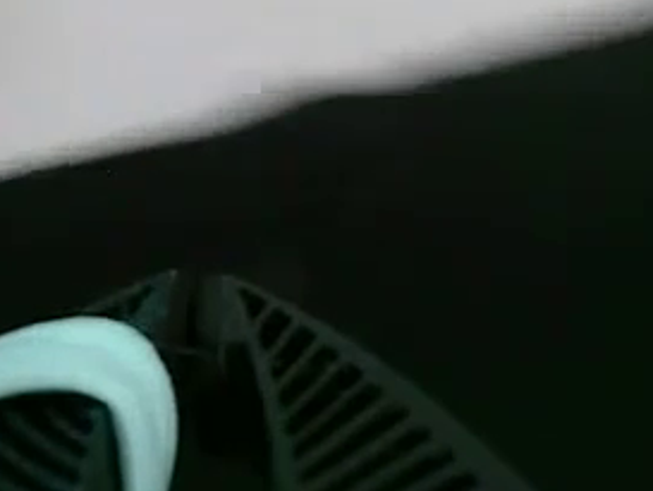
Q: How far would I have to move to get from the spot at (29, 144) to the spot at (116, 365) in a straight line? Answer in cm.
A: 25.6 cm
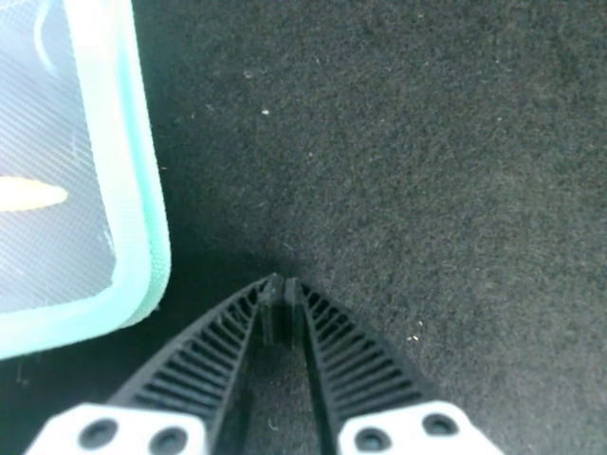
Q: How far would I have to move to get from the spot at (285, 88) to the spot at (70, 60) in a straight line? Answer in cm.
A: 7.3 cm
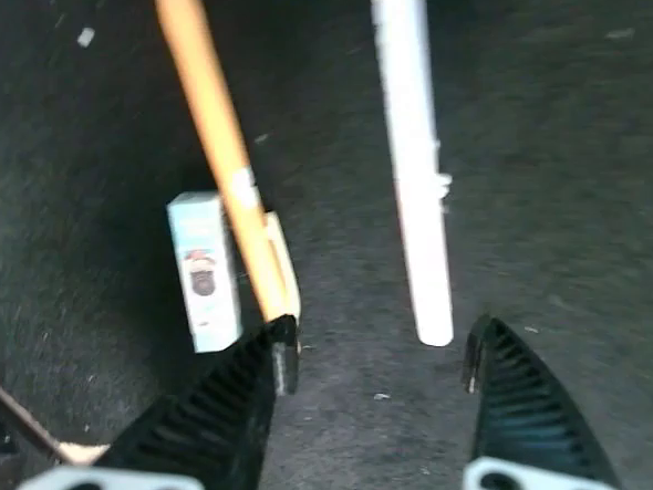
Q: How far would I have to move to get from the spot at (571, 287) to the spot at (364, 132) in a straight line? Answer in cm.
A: 11.4 cm
